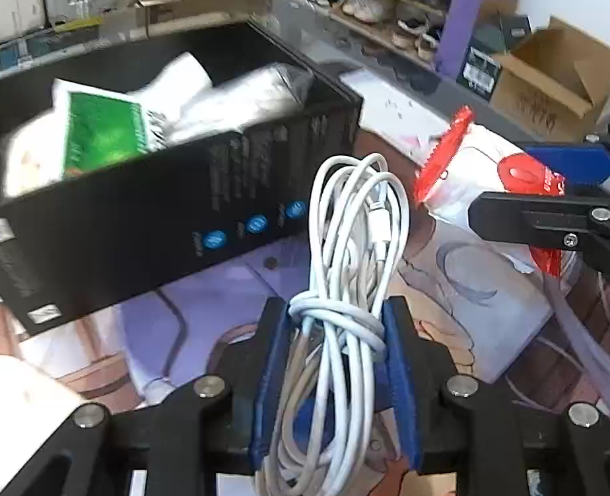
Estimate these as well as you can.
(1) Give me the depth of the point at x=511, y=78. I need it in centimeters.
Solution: 109.5
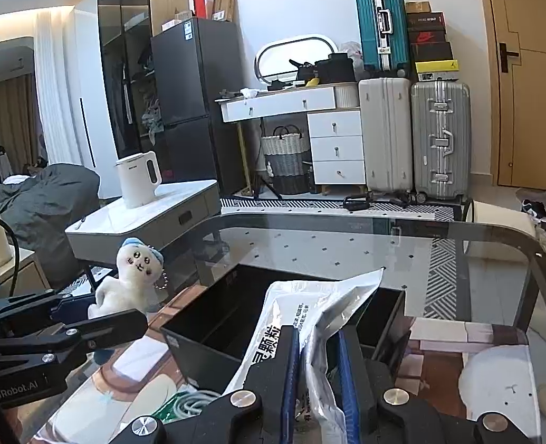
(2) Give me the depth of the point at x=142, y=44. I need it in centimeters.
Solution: 240.8
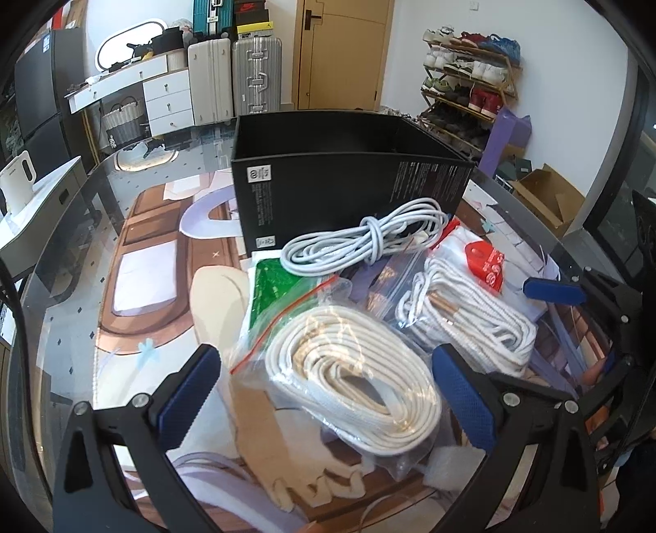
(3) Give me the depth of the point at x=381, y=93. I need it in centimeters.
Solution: 210.0
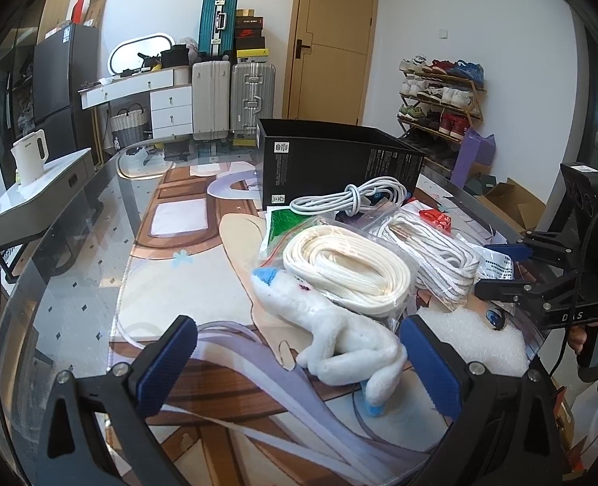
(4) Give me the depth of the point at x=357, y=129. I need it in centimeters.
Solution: 31.4
